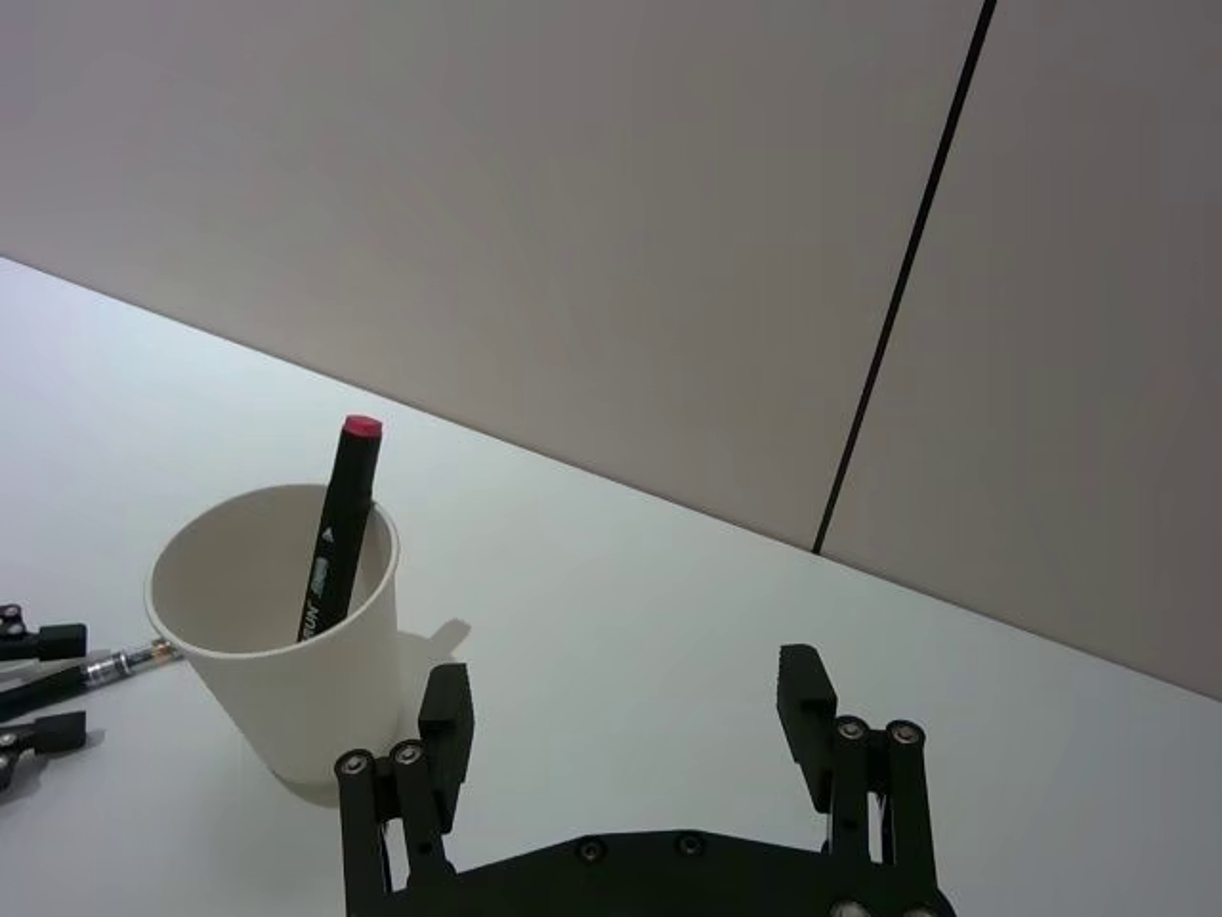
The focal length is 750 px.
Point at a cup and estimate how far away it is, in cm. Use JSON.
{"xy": [308, 702], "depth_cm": 28.1}
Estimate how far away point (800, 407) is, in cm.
39.7
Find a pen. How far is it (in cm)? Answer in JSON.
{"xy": [117, 667], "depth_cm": 36.4}
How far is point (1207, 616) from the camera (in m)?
0.356
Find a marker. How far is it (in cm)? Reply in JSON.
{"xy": [350, 491], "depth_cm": 27.4}
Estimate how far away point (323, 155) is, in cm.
45.6
